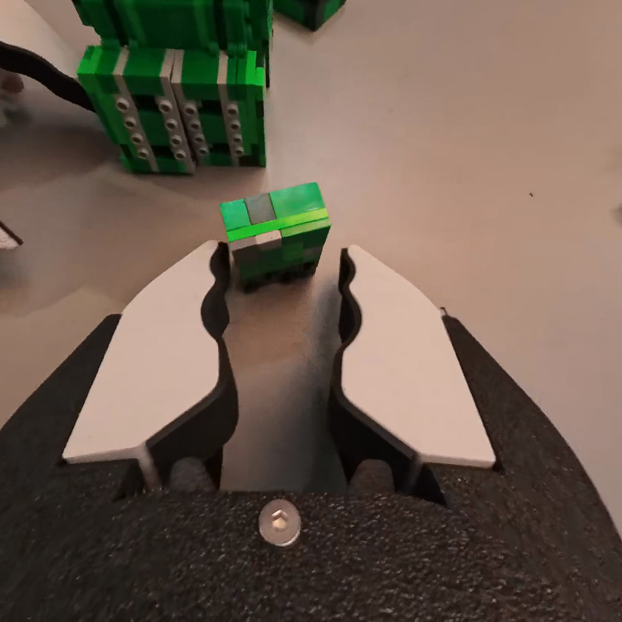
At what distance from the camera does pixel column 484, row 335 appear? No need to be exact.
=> Close to 16cm.
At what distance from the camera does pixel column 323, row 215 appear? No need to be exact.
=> Close to 11cm.
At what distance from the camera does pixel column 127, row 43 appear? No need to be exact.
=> Close to 12cm.
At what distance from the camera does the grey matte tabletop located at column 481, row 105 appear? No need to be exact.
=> Close to 18cm.
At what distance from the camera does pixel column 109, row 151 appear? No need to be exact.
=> Close to 16cm.
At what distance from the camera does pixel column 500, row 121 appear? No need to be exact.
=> Close to 18cm.
